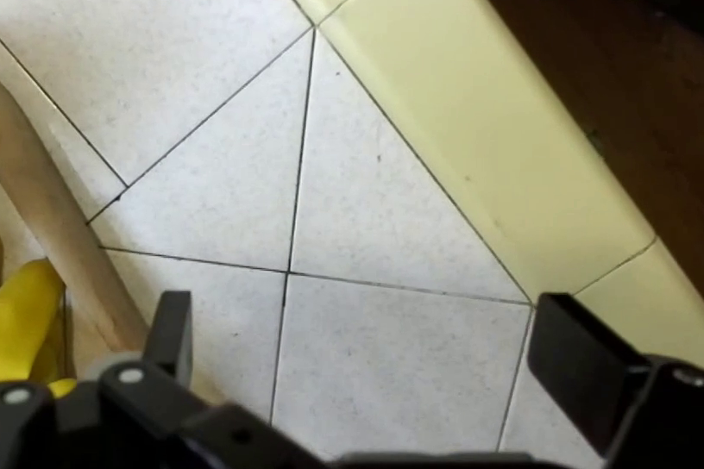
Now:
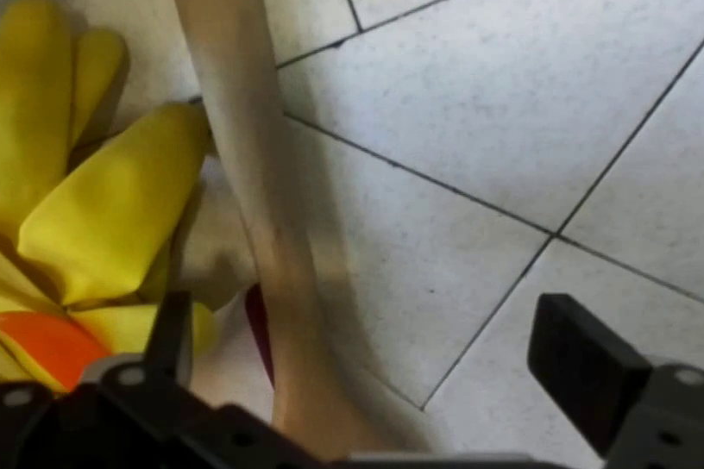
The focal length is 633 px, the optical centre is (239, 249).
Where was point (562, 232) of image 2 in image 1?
[290, 269]
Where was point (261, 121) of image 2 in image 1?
[83, 254]
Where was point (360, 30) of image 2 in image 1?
[126, 187]
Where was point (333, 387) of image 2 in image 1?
hidden
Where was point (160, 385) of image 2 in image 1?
on the gripper
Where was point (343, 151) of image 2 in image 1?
[146, 260]
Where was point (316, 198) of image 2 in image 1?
[142, 295]
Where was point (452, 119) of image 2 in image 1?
[197, 221]
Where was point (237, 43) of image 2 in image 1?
[53, 213]
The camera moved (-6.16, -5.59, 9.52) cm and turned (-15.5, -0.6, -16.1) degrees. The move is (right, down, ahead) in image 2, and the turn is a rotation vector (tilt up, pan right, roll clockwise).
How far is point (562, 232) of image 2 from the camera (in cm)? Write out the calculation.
Match in image 1: (290, 269)
Lens distortion: small
With the camera's turn undone = (290, 269) rotated by (15.5, 0.6, 16.1) degrees = (315, 112)
Shift in x = 315 - 562 = -247 px
Pixels from centre = 315 - 239 = 76 px
Depth = (focal length · move right - pixels from centre · move ahead) / shift = (633 · (-6.16) - 76 · 9.52) / (-247) = (-3899.28 - 723.52) / (-247) = -4622.8 / (-247) = 18.7 cm
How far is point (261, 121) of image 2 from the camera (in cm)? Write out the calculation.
Match in image 1: (83, 254)
Lens distortion: small
With the camera's turn undone = (83, 254) rotated by (15.5, 0.6, 16.1) degrees = (113, 36)
Shift in x = 113 - 261 = -148 px
Pixels from centre = 113 - 239 = -126 px
Depth = (focal length · move right - pixels from centre · move ahead) / shift = (633 · (-6.16) - (-126) · 9.52) / (-148) = (-3899.28 - (-1199.52)) / (-148) = -2699.76 / (-148) = 18.2 cm
